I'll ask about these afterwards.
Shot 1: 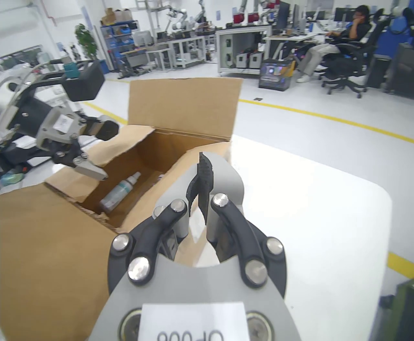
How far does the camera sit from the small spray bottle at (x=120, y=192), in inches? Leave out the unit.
14.6
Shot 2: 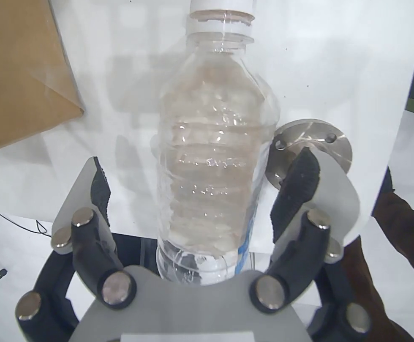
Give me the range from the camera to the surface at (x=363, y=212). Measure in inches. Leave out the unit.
6.1
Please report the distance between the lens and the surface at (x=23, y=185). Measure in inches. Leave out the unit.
8.7
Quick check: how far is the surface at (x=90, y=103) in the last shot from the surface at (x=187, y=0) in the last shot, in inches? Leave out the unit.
4.2
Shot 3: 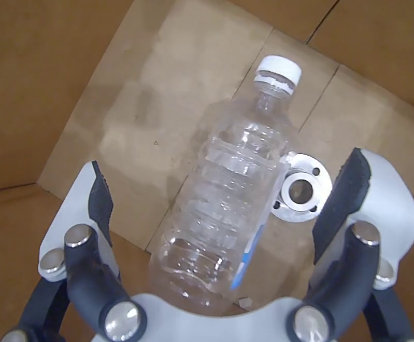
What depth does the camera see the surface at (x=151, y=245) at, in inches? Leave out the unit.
8.7
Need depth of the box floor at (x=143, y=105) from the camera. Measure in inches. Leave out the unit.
8.3
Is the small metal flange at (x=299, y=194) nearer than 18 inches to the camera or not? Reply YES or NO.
YES.
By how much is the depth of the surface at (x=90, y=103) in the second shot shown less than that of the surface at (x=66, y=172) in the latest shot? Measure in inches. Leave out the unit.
2.7
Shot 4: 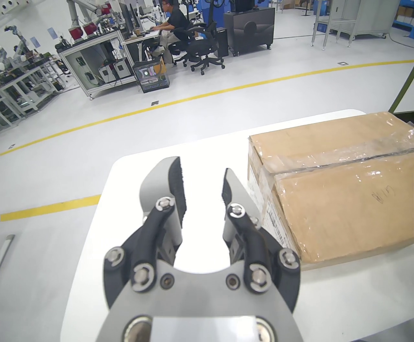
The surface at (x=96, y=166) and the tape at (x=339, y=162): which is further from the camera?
surface at (x=96, y=166)
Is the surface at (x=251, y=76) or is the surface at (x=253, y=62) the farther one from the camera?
surface at (x=253, y=62)
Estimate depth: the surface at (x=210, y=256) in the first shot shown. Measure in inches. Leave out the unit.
11.9
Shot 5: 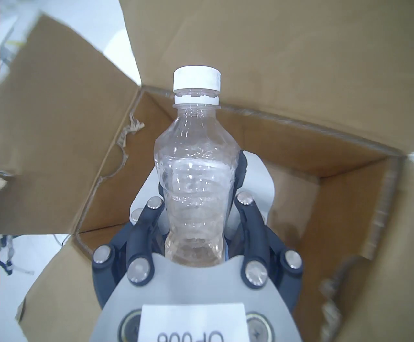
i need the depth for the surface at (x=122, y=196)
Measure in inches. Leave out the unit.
10.1
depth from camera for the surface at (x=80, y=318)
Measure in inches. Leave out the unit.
6.0
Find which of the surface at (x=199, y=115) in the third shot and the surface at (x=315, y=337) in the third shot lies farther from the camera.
surface at (x=199, y=115) in the third shot
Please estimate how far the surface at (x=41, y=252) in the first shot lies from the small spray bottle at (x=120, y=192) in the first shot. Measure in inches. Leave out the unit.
8.5
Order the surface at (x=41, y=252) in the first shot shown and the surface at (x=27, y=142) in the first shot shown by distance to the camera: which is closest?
surface at (x=41, y=252) in the first shot shown
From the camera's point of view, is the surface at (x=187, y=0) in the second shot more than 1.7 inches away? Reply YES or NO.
YES.
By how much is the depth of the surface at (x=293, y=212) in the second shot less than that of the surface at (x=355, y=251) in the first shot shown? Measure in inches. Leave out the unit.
6.8
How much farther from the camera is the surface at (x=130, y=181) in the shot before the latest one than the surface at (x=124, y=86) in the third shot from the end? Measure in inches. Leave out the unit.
12.7
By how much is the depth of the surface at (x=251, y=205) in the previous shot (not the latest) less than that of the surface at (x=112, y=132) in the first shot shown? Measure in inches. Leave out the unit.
9.0
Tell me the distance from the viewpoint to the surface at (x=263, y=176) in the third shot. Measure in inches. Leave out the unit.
6.4
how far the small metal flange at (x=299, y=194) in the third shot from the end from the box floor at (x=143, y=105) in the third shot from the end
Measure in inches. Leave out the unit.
5.7
